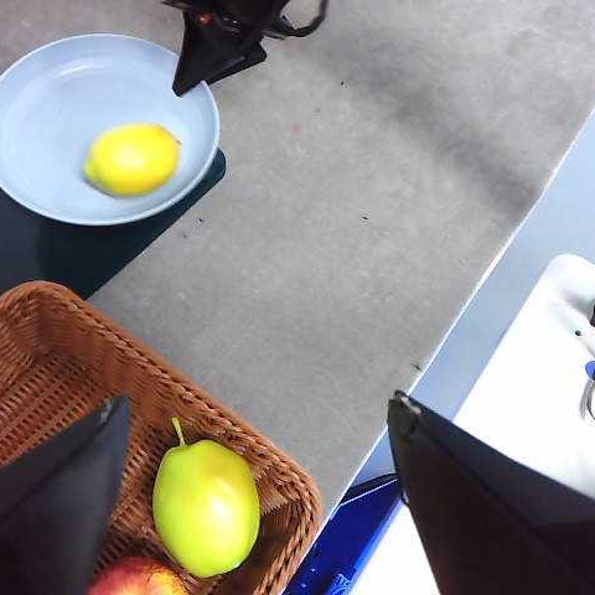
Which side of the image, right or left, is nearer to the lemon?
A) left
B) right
A
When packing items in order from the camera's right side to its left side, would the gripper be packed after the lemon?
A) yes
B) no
B
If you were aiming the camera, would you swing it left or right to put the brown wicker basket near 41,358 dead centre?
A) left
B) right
A
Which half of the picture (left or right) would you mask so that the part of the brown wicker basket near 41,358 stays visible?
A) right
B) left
A
